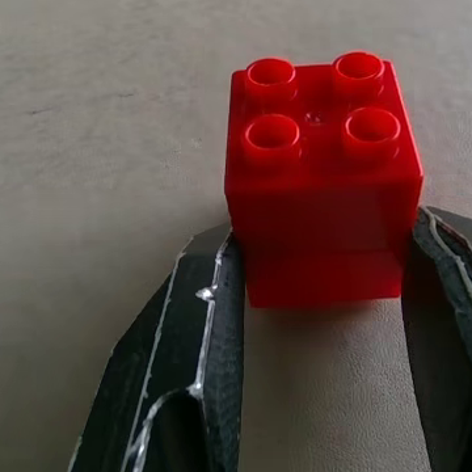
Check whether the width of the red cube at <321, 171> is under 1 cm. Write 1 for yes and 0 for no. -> 0
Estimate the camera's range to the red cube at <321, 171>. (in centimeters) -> 8.2 cm
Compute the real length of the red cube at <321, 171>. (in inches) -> 1.8 in
